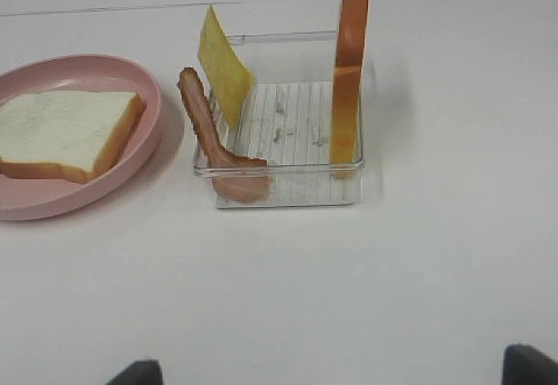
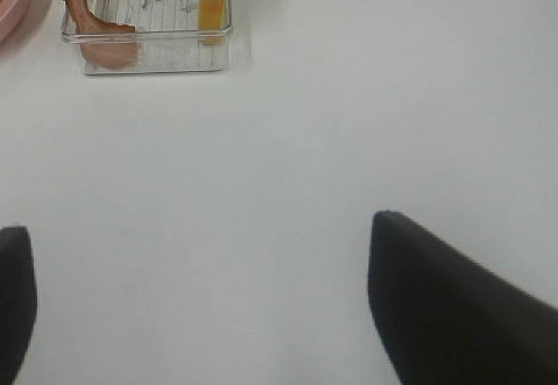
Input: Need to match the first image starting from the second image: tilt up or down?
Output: Up.
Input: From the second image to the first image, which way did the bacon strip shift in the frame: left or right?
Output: Right.
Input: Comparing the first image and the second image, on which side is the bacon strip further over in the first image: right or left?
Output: Right.
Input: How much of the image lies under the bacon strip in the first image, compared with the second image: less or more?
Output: Less.
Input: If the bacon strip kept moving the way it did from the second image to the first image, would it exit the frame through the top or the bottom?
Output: The bottom.
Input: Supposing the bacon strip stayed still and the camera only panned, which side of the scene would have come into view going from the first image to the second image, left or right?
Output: Right.
